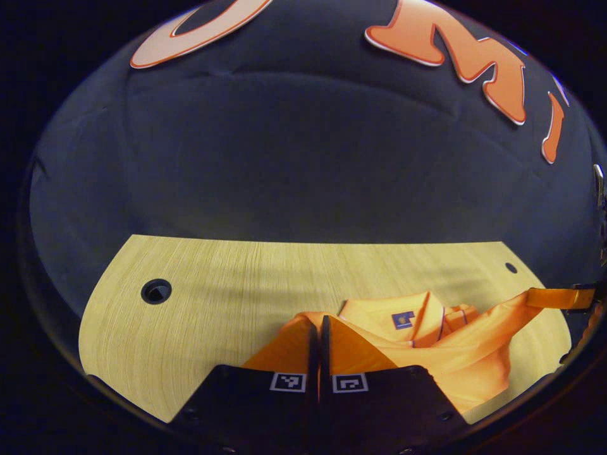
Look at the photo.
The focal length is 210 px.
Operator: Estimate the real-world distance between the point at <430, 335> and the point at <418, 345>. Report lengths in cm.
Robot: 2.6 cm.
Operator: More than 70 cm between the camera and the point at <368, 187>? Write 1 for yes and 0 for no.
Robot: 0
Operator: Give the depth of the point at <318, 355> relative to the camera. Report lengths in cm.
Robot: 8.4 cm.
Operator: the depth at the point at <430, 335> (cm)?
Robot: 20.6 cm.
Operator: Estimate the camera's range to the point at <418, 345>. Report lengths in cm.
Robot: 19.7 cm.
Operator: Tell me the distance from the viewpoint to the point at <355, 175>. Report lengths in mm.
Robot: 281 mm.
